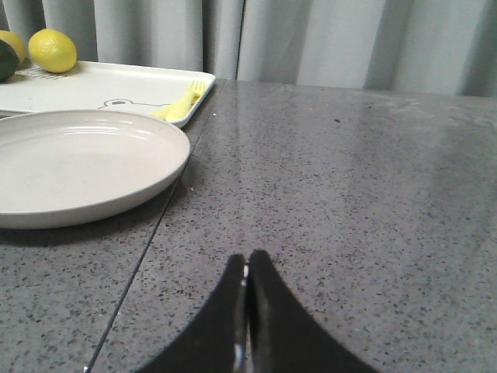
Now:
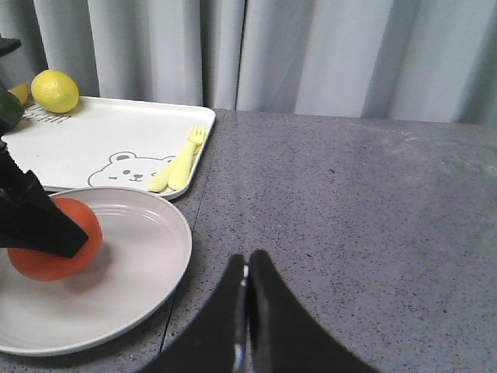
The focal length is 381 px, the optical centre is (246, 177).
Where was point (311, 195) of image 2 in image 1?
[315, 135]
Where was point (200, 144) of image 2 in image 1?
[199, 96]
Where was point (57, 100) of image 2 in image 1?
[53, 55]
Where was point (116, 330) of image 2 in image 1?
[102, 200]
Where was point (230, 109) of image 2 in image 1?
[230, 79]
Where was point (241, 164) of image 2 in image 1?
[241, 113]
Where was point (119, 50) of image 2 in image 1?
[120, 17]
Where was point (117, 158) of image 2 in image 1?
[113, 103]
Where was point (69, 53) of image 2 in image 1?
[69, 22]
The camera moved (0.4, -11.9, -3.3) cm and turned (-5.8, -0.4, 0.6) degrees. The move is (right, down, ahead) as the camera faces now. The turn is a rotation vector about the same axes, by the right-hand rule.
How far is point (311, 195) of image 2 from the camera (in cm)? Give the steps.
Same point in image 1: (315, 135)
Lens distortion: small
Without the rotation = (315, 135) rotated by (5.8, 0.4, -0.6) degrees = (318, 95)
Disparity in y = 95 - 195 = -100 px
Pixels from centre = 95 - 177 = -82 px
Depth = (focal length * move down - pixels from centre * move ahead) / disparity = (381 * (-11.9) - (-82) * (-3.3)) / (-100) = (-4533.9 - 270.6) / (-100) = -4804.5 / (-100) = 48.0 cm
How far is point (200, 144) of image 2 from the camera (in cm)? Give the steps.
Same point in image 1: (199, 96)
Lens distortion: small
Without the rotation = (199, 96) rotated by (5.8, 0.4, -0.6) degrees = (199, 55)
Disparity in y = 55 - 144 = -89 px
Pixels from centre = 55 - 177 = -122 px
Depth = (focal length * move down - pixels from centre * move ahead) / disparity = (381 * (-11.9) - (-122) * (-3.3)) / (-89) = (-4533.9 - 402.6) / (-89) = -4936.5 / (-89) = 55.5 cm
